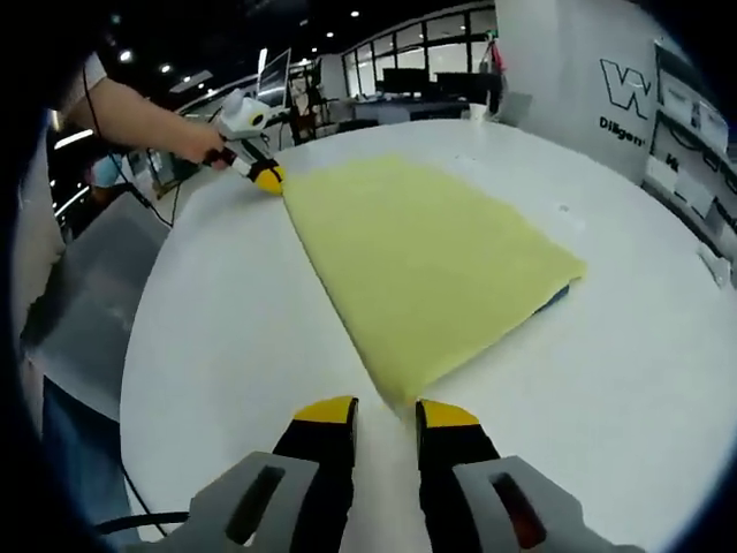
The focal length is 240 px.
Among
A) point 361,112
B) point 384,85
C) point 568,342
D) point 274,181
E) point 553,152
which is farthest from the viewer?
point 361,112

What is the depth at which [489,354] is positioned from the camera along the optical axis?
13.9cm

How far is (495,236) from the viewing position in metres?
0.21

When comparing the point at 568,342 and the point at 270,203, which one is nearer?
the point at 568,342

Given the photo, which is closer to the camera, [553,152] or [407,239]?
[407,239]

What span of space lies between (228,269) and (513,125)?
2250mm

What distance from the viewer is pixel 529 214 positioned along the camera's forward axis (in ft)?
0.81

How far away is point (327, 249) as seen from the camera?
0.23m

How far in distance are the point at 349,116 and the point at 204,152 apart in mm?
4952

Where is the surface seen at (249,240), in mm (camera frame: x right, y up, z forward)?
(-164, 59, 266)

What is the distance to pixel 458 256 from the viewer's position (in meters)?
0.20

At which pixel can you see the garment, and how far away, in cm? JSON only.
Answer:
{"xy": [437, 265], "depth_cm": 19.4}

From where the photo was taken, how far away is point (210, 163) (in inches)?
11.79

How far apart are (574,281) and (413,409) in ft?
0.58

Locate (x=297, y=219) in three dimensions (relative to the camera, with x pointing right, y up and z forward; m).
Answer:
(-0.103, 0.084, 0.277)

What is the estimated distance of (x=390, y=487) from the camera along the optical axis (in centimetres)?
9.2

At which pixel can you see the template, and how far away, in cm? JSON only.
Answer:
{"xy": [554, 293], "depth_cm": 15.8}

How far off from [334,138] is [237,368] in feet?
2.32

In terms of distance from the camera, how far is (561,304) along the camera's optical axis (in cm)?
15.6
